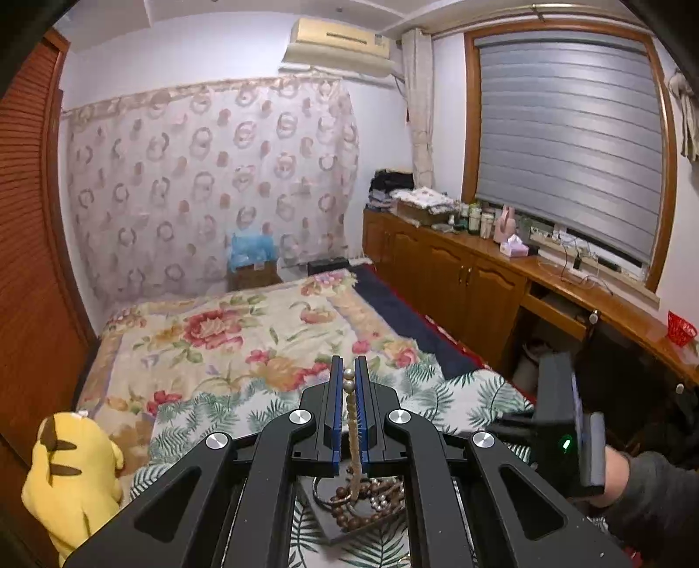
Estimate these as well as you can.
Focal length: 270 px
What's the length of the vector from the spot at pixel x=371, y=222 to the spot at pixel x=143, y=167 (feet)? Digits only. 6
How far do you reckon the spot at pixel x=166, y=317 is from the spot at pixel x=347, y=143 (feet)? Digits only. 6
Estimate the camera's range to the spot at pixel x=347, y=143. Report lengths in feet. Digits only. 6
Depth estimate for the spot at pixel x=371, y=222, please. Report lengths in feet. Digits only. 7
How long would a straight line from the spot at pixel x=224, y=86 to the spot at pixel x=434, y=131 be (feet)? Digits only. 5
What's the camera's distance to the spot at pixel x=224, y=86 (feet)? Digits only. 4
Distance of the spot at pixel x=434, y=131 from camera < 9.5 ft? yes
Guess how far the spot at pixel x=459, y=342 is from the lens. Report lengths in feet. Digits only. 5
